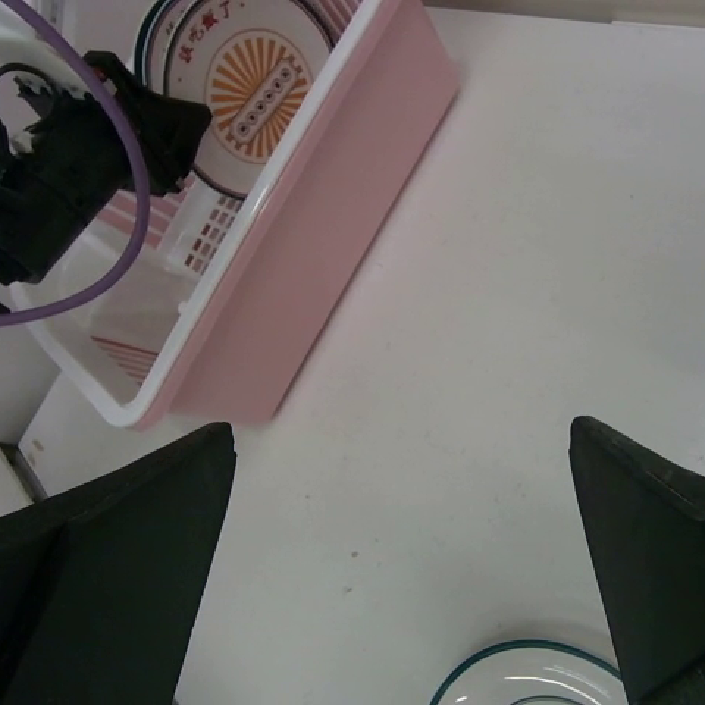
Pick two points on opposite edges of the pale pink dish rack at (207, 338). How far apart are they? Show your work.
True span ≈ 40.5 cm
Edges: (106, 417), (448, 60)
Span in pixels = sqrt((448 - 106)^2 + (417 - 60)^2) = 494 px
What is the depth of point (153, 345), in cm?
59.6
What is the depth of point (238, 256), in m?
0.408
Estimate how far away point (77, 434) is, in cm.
69.7
